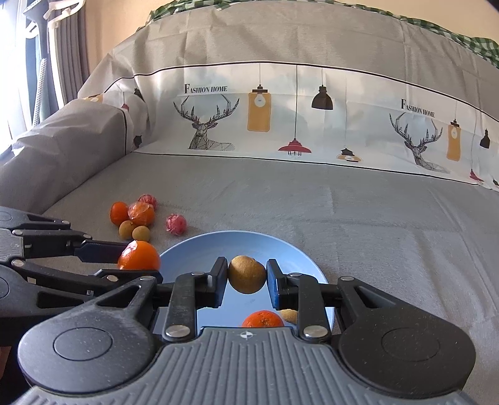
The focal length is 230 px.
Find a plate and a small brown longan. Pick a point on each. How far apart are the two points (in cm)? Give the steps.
Plate: pixel (196, 253), depth ≈ 27.5 cm
Small brown longan: pixel (246, 273), depth ≈ 13.0 cm
Gap across the image ≈ 6.3 cm
Depth gap = 27.5 - 13.0 = 14.5 cm
Total distance = sqrt(gap across the image^2 + depth gap^2) = sqrt(6.3^2 + 14.5^2) = 15.8 cm
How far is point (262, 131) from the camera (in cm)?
59.6
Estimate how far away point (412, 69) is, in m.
0.444
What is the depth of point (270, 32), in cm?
49.3
